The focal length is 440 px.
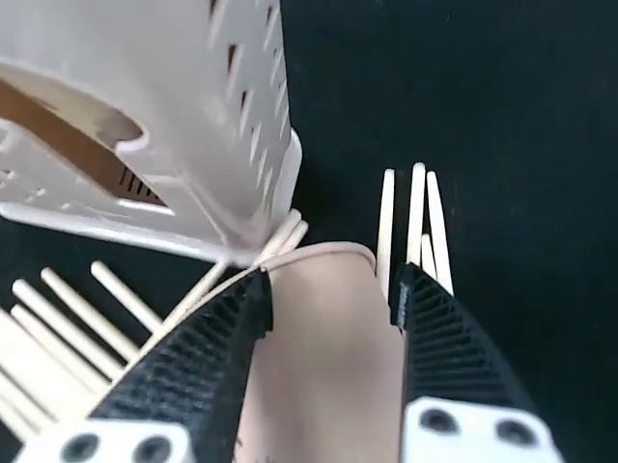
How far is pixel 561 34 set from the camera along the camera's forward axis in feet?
0.707

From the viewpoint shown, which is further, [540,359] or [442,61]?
[442,61]

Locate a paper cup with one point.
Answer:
(319, 367)

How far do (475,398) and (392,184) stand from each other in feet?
0.412

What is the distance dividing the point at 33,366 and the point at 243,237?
0.106 m

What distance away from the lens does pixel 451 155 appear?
7.92 inches

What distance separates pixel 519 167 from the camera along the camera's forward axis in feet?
0.649

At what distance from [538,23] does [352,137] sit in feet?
0.363

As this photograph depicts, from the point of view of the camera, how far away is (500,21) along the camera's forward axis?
8.63 inches

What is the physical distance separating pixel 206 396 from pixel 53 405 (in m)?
0.130

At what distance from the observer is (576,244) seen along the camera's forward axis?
187 millimetres

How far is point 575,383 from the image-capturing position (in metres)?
0.172

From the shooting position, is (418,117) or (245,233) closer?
(245,233)

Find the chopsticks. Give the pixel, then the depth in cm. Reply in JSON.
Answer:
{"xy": [413, 216], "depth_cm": 19.3}

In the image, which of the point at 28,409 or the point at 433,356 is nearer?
the point at 433,356

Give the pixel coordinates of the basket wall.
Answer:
(184, 116)

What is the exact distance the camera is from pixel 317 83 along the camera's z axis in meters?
0.215

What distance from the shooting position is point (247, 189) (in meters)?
0.143

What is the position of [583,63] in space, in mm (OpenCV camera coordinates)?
(134, -78, 211)

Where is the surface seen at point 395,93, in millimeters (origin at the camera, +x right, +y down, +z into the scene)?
(44, -64, 212)
